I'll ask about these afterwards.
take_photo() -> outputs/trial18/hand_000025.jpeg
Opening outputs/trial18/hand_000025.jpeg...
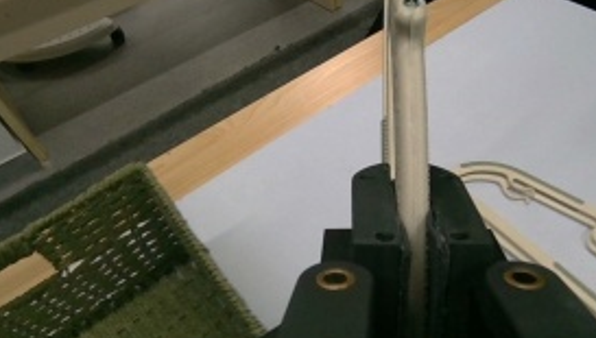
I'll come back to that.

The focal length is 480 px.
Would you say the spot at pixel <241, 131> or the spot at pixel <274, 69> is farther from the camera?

the spot at pixel <274, 69>

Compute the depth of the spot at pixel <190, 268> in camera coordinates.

0.434 metres

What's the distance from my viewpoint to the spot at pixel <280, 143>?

0.535 metres

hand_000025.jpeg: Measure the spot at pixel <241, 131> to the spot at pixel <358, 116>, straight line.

0.144 metres

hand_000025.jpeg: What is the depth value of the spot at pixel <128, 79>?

1.711 metres

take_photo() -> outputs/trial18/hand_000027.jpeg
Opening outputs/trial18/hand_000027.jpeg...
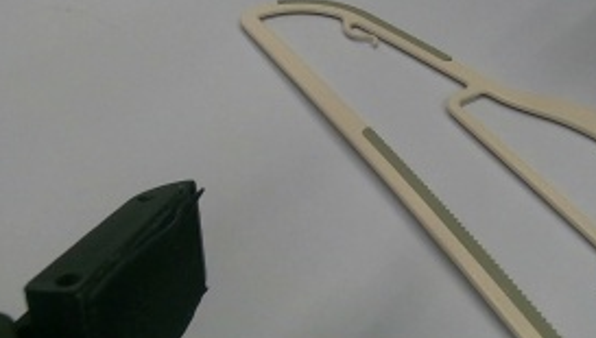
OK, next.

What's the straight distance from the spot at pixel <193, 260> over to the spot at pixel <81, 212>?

0.134 metres

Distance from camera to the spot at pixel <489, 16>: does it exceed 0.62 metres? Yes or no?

no

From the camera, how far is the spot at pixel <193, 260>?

0.092 metres

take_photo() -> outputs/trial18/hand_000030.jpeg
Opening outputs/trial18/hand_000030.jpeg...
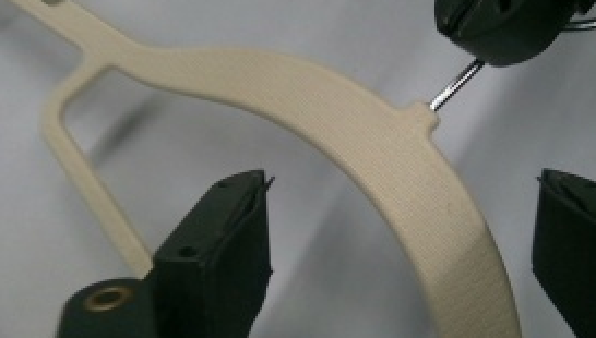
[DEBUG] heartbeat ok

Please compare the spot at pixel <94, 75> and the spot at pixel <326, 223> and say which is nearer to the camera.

the spot at pixel <326, 223>

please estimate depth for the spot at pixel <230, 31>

0.173 metres

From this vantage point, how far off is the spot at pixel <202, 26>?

0.175 metres

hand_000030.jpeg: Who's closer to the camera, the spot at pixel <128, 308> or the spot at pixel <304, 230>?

the spot at pixel <128, 308>

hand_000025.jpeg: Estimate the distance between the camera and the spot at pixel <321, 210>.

0.462 metres

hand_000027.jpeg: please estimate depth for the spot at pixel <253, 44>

0.283 metres

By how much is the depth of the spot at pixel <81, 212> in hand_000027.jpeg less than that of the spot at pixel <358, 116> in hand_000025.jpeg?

0.338 metres

